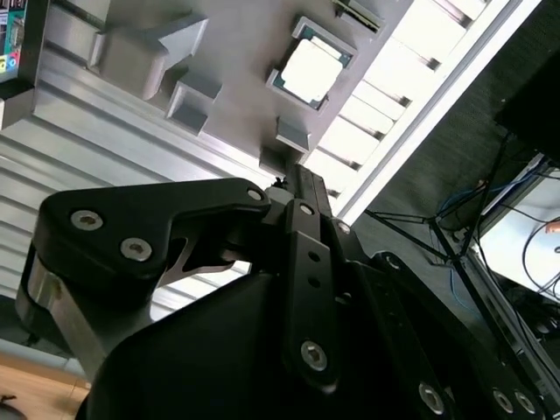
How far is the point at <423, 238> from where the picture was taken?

138.1 cm, roughly.

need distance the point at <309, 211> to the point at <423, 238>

The distance is about 138.5 cm.

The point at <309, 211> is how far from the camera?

I'd say 12.2 cm.

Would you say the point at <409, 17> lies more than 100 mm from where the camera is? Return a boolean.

True

